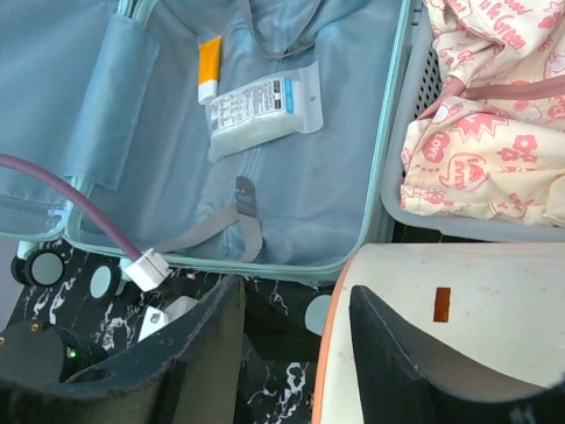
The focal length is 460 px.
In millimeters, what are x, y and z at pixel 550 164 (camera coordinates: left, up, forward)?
(-211, 37, 353)

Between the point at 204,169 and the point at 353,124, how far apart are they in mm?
221

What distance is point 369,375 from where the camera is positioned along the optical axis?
0.355 ft

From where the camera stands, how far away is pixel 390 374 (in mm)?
85

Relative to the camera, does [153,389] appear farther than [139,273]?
No

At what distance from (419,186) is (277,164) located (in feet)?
0.804

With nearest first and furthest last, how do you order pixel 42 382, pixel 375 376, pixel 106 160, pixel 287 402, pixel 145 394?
pixel 145 394
pixel 375 376
pixel 42 382
pixel 287 402
pixel 106 160

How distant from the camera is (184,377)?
81mm

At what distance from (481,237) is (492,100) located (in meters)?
0.147

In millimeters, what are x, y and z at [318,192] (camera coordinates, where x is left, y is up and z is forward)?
(-44, 23, 549)

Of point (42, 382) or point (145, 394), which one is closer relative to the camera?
point (145, 394)

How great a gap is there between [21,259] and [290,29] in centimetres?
49.9

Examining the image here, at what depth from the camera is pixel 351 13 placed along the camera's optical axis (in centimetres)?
61.4

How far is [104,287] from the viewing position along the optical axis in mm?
620

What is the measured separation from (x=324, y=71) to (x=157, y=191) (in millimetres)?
297

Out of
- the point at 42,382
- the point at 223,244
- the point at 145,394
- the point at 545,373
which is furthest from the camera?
the point at 223,244

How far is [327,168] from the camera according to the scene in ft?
1.824

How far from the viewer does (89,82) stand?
2.141ft

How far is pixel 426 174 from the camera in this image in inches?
16.21

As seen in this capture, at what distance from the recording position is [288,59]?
0.662m

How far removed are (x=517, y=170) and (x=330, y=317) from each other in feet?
0.750

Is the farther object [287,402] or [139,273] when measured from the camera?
[287,402]

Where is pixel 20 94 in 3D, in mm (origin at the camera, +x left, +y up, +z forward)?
(341, 152, 609)
